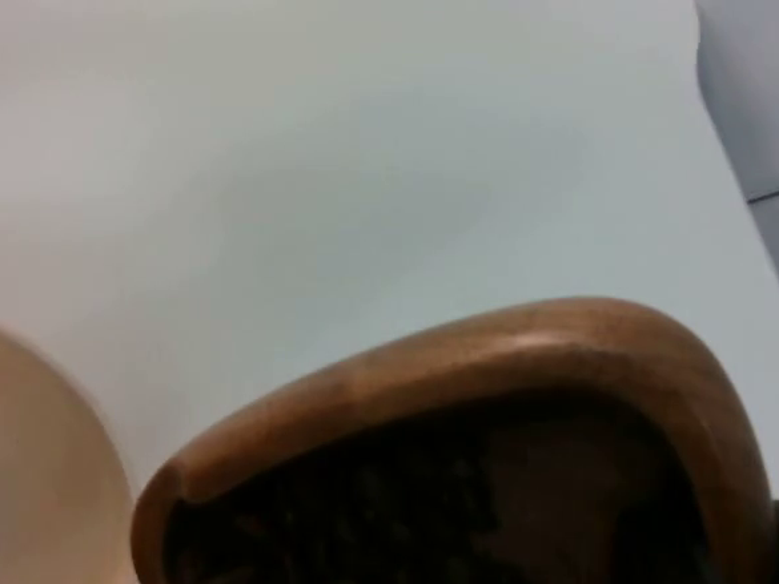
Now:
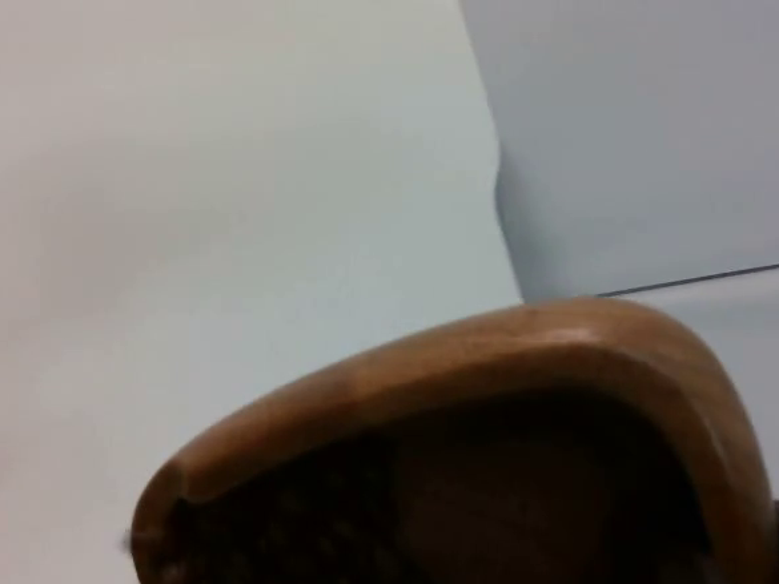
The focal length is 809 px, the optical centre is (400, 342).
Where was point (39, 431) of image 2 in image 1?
[229, 384]
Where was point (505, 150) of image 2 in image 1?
[709, 20]
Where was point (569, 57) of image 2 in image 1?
out of view
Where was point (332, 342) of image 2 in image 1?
[518, 267]
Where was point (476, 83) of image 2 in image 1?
out of view
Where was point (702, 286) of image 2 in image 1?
out of view
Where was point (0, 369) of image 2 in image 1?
[186, 327]
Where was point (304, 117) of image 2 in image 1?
[465, 25]
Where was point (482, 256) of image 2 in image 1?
[691, 148]
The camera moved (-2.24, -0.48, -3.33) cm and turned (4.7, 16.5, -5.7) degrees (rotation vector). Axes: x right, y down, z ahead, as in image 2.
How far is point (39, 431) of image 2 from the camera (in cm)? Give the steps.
Match in image 1: (229, 384)
Lens distortion: small
Corrected for the turn = (229, 384) rotated by (-4.7, -16.5, 5.7) degrees = (-48, 428)
Shift in x = -48 - 39 = -87 px
Pixels from centre = -48 - 400 = -448 px
Depth = (focal length × move right - pixels from centre × move ahead) / shift = (809 × (-2.24) - (-448) × (-3.33)) / (-87) = (-1812.16 - 1491.84) / (-87) = -3304 / (-87) = 38.0 cm
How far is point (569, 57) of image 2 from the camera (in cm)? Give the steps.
Match in image 1: out of view, so can't triangulate
Depth ≈ 55.2 cm
